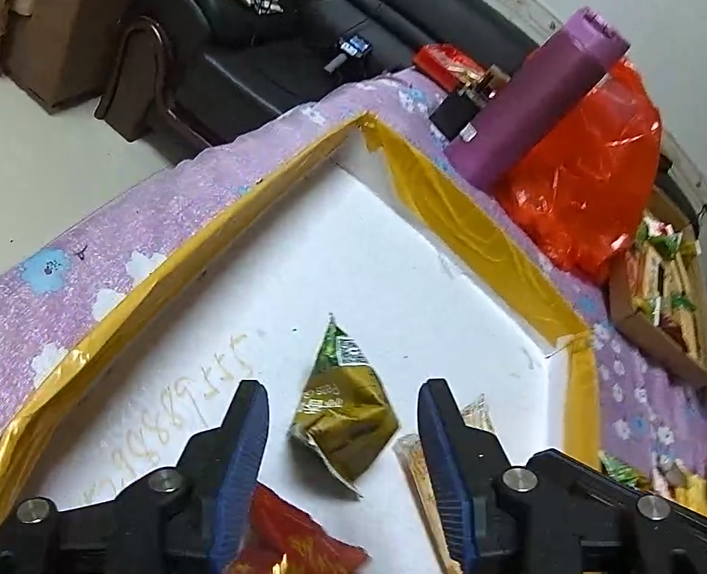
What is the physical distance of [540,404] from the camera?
0.966 ft

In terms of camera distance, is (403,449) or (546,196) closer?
(403,449)

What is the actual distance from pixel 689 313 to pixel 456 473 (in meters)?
0.620

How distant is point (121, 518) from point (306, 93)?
1229 millimetres

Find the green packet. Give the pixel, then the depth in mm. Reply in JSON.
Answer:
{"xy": [343, 418], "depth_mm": 150}

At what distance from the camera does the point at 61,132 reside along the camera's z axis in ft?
3.689

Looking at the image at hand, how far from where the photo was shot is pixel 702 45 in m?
1.206

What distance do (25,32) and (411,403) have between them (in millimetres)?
1479

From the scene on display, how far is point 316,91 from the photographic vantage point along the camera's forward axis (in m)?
1.194

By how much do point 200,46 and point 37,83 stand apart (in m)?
0.568

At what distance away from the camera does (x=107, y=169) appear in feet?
3.830

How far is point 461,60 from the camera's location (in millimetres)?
622

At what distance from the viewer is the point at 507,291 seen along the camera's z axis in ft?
1.055

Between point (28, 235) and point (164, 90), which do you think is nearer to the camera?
point (28, 235)

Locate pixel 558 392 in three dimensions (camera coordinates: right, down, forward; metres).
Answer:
(0.145, 0.075, 0.301)

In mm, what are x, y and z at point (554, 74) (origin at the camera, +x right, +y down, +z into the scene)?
(188, -195, 368)

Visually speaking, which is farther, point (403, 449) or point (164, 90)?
point (164, 90)

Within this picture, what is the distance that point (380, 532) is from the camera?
0.171 m
